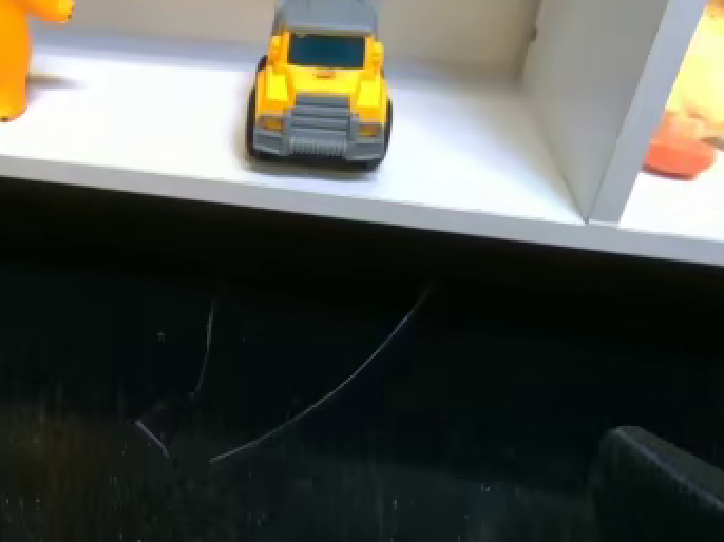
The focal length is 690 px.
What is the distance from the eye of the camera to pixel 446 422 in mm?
322

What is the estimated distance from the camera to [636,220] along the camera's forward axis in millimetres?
314

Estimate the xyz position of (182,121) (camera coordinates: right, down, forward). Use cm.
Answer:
(-9.3, -7.8, 34.3)

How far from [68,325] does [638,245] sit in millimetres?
268

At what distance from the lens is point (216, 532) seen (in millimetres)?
254

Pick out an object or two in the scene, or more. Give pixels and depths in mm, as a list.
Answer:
- yellow toy truck [321,70]: 289 mm

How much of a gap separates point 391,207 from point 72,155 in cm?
14.7

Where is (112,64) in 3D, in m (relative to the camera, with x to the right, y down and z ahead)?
(-0.154, -0.129, 0.402)

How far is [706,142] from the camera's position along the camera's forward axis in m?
0.39

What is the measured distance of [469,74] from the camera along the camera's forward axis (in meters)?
0.45

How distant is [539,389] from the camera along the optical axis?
1.148ft

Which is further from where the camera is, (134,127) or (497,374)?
(497,374)

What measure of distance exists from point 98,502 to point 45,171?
149 millimetres

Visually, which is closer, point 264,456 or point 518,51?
point 264,456

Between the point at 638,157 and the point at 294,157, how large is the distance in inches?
5.45

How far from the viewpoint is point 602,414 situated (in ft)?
1.12

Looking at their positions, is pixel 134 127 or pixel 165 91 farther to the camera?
pixel 165 91

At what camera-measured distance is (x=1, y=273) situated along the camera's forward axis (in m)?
0.36
